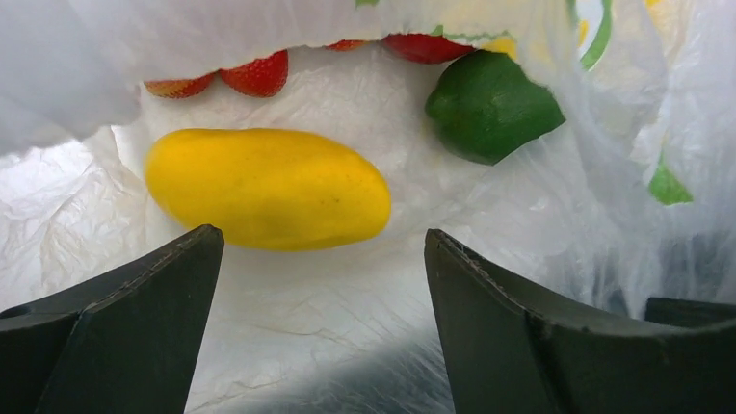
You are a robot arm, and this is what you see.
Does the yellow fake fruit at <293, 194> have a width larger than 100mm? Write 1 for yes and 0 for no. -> 0
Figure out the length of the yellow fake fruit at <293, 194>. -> Roughly 115mm.
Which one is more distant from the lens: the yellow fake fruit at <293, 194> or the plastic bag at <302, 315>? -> The plastic bag.
